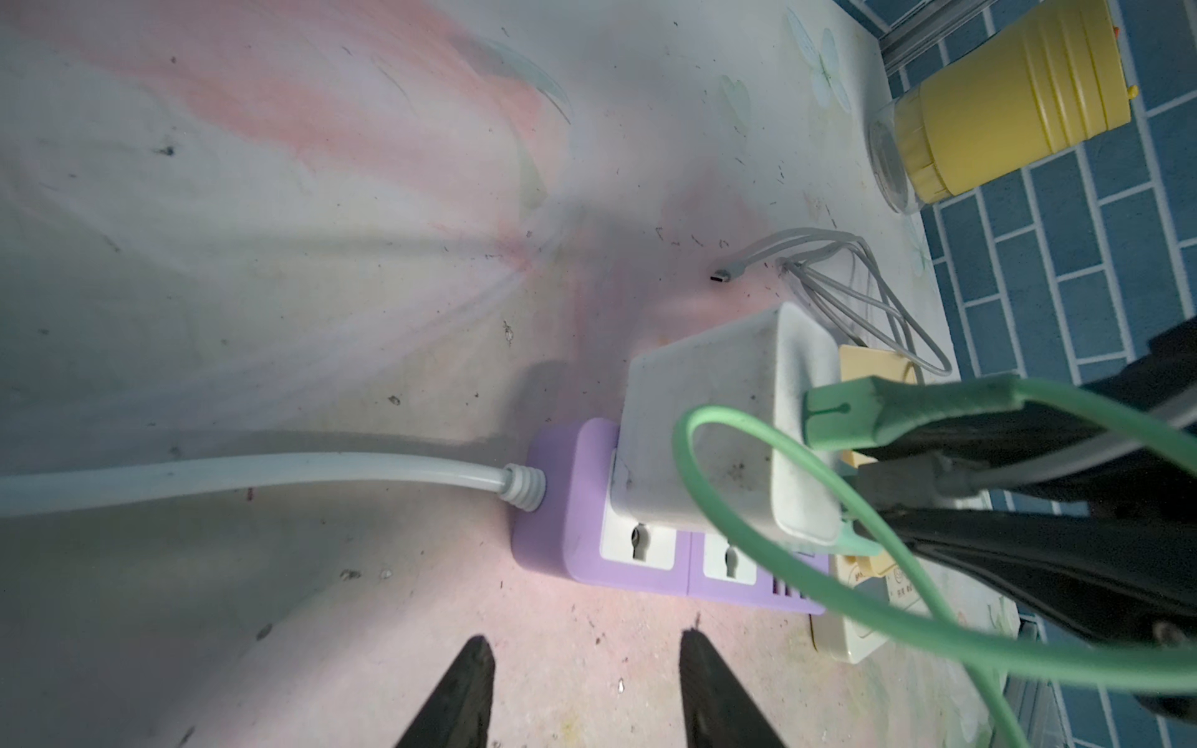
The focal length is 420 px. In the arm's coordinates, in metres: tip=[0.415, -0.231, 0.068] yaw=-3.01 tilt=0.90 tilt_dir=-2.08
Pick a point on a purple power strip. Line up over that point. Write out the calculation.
Purple power strip: at (555, 536)
Spot straight below the gripper: (490, 597)
Offset right in the picture ≈ 0.009 m
Offset up in the picture ≈ 0.018 m
Picture right, in the arm's axes = (cos(yaw), sin(yaw)) = (cos(-3.01), sin(-3.01)) = (-0.991, -0.131)
Picture up, in the arm's axes = (-sin(yaw), cos(yaw)) = (0.131, -0.991)
Move = offset right × picture right + offset up × picture up = 0.009 × (-0.991, -0.131) + 0.018 × (0.131, -0.991) = (-0.007, -0.019) m
Target = tip + move = (0.415, -0.231) + (-0.007, -0.019) = (0.408, -0.250) m
Length of the move = √((-0.007)² + (-0.019)²) = 0.02025 m
Lined up to begin with (within 0.02 m)? 0.02025 ≥ 0.02, so no
